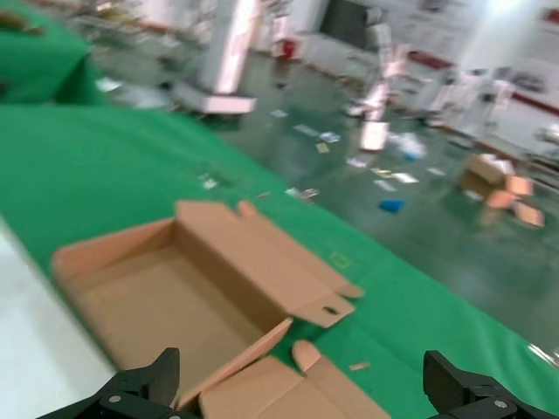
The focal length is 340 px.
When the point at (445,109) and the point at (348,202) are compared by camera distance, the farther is the point at (445,109).
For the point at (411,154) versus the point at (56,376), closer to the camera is the point at (56,376).
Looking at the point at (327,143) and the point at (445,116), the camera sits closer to the point at (327,143).
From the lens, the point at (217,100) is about 3.1 m away.
